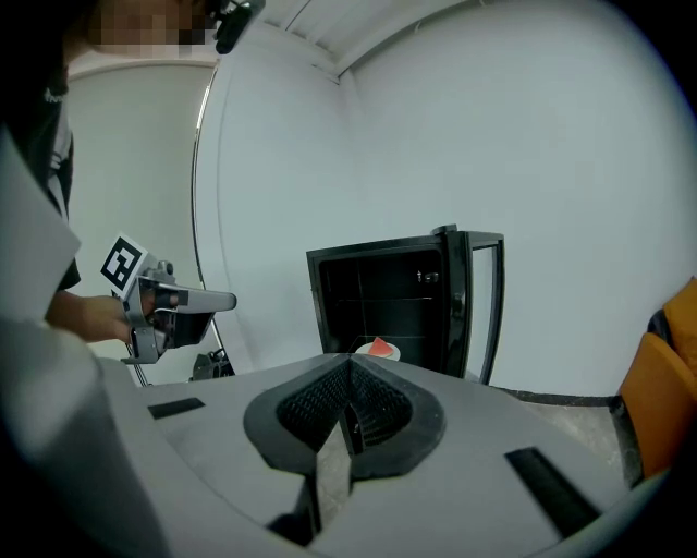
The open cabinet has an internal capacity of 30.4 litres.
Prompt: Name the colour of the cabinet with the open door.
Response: Black

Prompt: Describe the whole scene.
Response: A gripper points towards a black, box-like cabinet with its door open, and a reddish wedge on a pale plate sits at the front of it. On the left, a person holds a device with a black-and-white square marker on it. The walls behind are plain and pale, and something orange is at the right edge.

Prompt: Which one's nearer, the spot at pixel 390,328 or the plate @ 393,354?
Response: the plate @ 393,354

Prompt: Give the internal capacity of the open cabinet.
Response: 30.4 litres

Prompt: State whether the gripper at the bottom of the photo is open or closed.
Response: The gripper looks closed or nearly so, with its fingertips meeting at the front.

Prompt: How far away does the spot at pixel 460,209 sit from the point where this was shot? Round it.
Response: 75 cm

